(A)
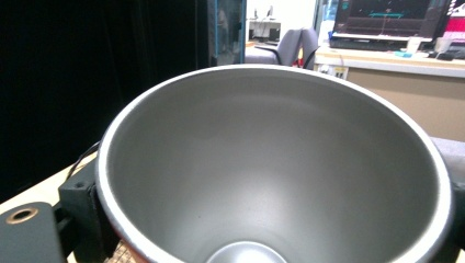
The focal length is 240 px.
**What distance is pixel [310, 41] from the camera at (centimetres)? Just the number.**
321

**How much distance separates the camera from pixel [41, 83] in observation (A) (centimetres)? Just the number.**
100

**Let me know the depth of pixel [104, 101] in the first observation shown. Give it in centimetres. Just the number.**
131

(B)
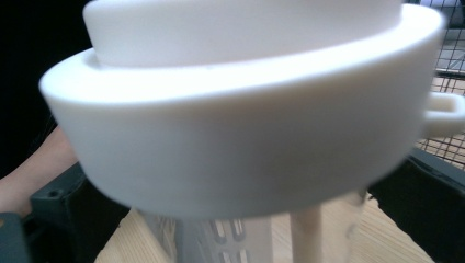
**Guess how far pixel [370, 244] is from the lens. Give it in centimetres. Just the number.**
18

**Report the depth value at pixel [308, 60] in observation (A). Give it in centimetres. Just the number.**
336

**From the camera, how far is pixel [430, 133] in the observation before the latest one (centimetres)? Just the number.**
137

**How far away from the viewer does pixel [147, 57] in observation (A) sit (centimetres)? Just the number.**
144

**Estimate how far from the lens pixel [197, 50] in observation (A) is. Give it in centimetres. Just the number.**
141

